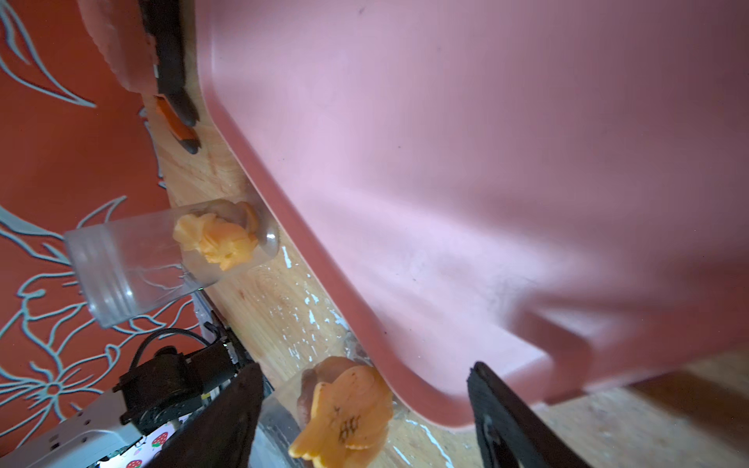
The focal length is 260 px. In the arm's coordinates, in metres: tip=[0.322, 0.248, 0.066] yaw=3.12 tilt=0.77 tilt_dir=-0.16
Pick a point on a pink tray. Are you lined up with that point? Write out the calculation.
Pink tray: pixel (495, 160)
Going straight down, the gripper lands at: (437, 313)
Error right in the image ≈ 0.017 m
Error up in the image ≈ 0.069 m
Image right, in the arm's axes = (cos(yaw), sin(yaw)) = (cos(3.12), sin(3.12)) = (-1.000, 0.022)
Image up, in the arm's axes = (-sin(yaw), cos(yaw)) = (-0.022, -1.000)
Move = error right × image right + error up × image up = 0.017 × (-1.000, 0.022) + 0.069 × (-0.022, -1.000) = (-0.019, -0.069) m
Goal = tip + move = (0.322, 0.248) + (-0.019, -0.069) = (0.303, 0.179) m
Length of the move = √((-0.019)² + (-0.069)²) = 0.072 m
Lined up (within 0.02 m)? 0.072 ≥ 0.02, so no
